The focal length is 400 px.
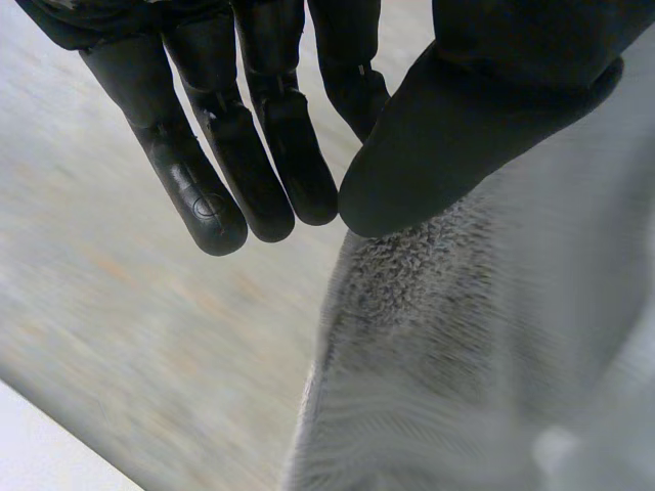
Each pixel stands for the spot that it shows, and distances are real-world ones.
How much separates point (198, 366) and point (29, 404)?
0.247 metres

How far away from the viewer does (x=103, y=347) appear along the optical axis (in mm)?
600

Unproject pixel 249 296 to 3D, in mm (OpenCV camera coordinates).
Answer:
(-121, 72, 613)

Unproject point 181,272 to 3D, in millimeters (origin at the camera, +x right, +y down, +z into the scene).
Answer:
(-224, 36, 613)

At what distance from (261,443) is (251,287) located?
0.231 metres

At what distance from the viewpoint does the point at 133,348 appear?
0.601 m

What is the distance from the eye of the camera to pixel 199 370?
600mm

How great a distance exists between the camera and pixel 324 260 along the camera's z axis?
2.036 ft

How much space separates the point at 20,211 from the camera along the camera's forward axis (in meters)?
0.614

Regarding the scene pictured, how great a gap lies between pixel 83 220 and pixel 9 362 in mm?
236

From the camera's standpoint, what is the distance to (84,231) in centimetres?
61.5

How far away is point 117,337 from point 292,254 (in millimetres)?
291

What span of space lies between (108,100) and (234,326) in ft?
1.349

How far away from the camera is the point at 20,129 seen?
2.052 feet

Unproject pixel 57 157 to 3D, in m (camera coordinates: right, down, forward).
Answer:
(-0.424, -0.144, 0.624)

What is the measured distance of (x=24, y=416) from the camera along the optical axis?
57.6 cm

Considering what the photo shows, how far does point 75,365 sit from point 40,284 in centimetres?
13.4

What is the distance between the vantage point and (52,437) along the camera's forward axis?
1.881ft
